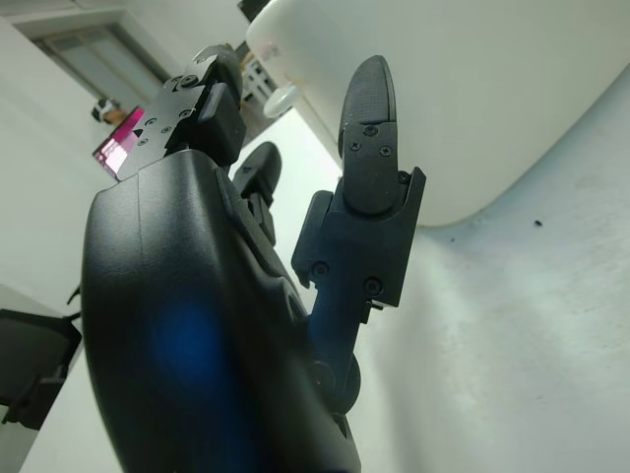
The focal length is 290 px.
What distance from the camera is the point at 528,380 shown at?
0.398 feet

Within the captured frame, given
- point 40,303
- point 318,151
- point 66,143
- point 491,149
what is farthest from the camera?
point 66,143

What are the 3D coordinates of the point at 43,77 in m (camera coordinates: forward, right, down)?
(2.346, -2.167, -1.243)

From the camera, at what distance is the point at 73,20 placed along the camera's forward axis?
2834mm

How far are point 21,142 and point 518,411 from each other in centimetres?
293.6

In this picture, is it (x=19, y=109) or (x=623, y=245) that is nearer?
(x=623, y=245)

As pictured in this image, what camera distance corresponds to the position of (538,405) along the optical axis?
0.374ft

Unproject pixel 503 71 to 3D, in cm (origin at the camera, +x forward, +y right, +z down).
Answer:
(14.9, 10.1, -8.1)

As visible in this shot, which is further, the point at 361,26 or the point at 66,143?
the point at 66,143

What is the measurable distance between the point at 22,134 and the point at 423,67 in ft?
9.55

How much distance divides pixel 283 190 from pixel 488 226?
10.58 inches

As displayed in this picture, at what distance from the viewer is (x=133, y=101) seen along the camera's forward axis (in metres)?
3.26

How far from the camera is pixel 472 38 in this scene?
0.460ft

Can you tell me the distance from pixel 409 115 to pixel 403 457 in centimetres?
16.5

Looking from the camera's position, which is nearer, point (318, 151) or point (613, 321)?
point (613, 321)

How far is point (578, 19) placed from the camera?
14.7cm

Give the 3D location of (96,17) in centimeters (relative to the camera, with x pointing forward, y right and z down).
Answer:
(309.5, -227.7, -228.6)

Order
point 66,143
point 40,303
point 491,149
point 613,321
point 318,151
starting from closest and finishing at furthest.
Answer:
1. point 613,321
2. point 491,149
3. point 318,151
4. point 40,303
5. point 66,143

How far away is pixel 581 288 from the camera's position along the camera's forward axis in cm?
12.9

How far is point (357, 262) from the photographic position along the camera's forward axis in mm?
79

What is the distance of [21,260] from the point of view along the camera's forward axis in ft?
5.85

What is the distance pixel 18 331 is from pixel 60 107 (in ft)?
6.73

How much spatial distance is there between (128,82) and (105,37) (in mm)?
561
